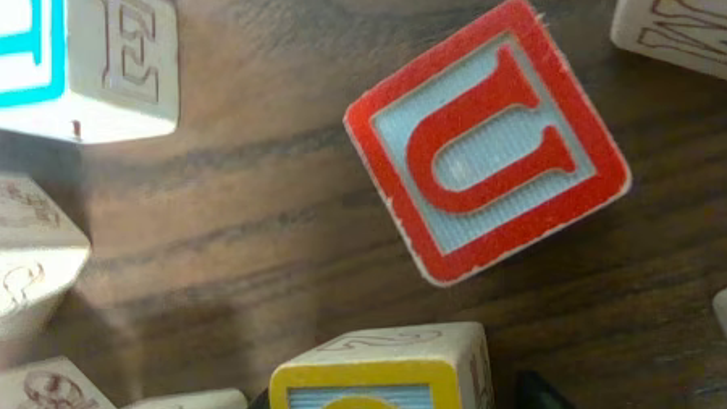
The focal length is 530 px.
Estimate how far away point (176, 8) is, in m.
0.123
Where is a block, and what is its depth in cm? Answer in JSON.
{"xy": [493, 157], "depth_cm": 7.1}
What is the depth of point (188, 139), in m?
0.121
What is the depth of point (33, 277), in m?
0.119
